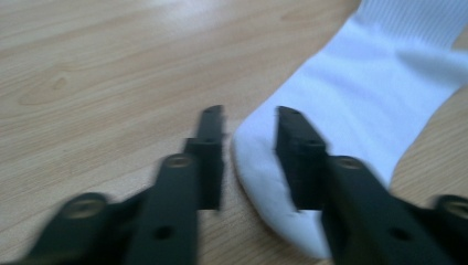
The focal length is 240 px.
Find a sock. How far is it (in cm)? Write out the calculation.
Location: (369, 88)
Opposite edges: (307, 61), (407, 147)
Size in the image = sqrt((407 - 307)^2 + (147 - 61)^2) = 132 px
Real size ≈ 8.1 cm
Depth = focal length * real size / size in the image = 240 * 8.1 / 132 = 14.7 cm
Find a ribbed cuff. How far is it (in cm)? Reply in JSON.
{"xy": [427, 21], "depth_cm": 16.6}
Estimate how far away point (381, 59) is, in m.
0.167
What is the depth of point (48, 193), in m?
0.121
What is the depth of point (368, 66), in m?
0.163
